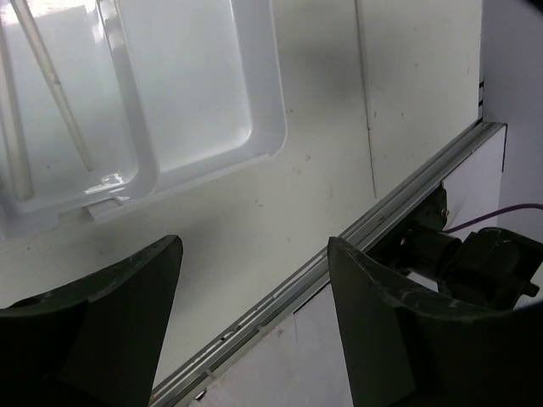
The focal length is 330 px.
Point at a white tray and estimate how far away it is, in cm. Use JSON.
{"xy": [170, 82], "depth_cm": 21.7}
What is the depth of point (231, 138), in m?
0.255
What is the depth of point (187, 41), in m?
0.216
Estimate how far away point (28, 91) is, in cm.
17.4
